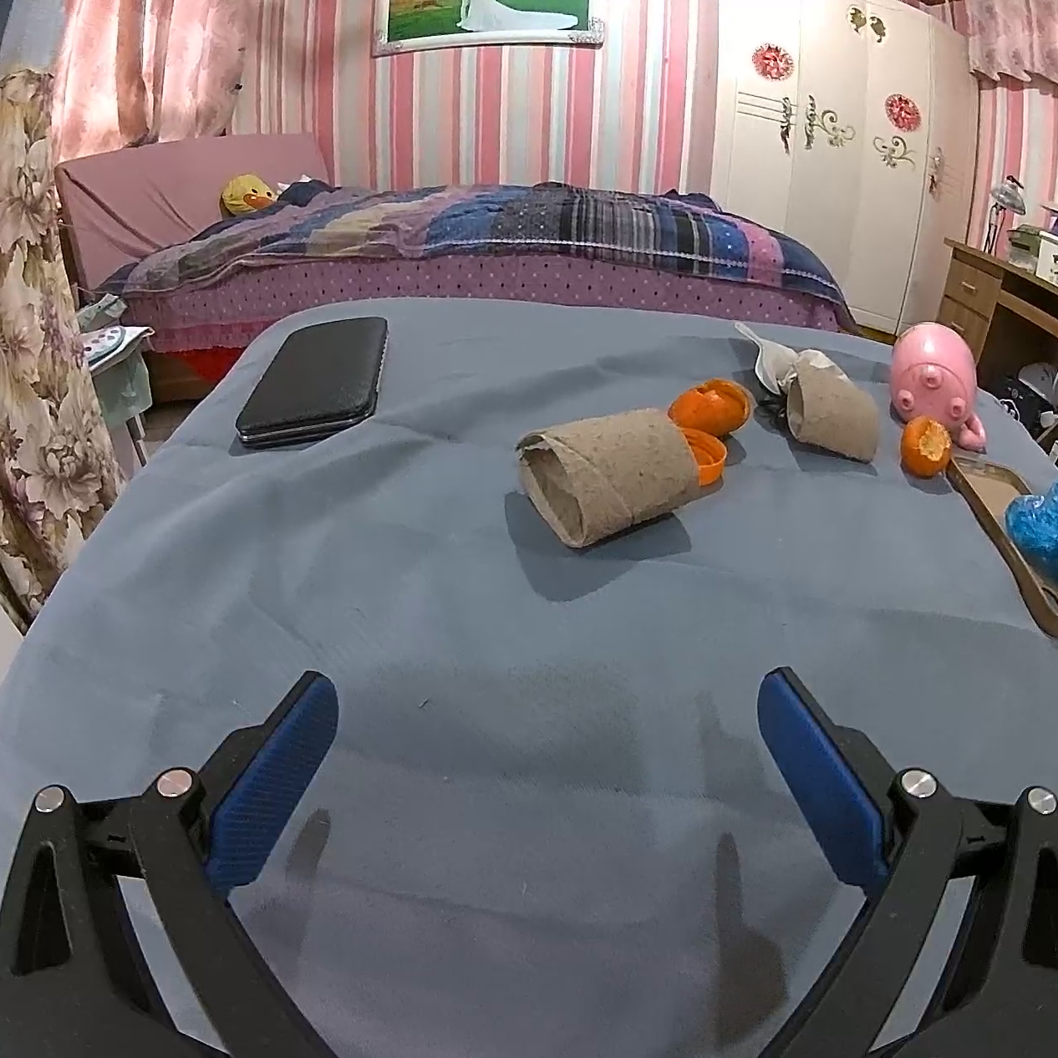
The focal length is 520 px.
Moving the brown cardboard tube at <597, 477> and the black phone only sideways so that one eclipses the other as seen from the camera, which gets eclipsed, the black phone or the brown cardboard tube?
1. the black phone 2. the brown cardboard tube
1
If columns are counted from the image's left edge, is the orange at <928, 446>'s column number minus the brown cardboard tube's positive or negative?
1. negative 2. positive
2
Would it be accurate to say the black phone is farther from the camera than the brown cardboard tube?
1. no 2. yes
2
Which side border of the image, left or right, has less space between it and the black phone?
1. right 2. left
2
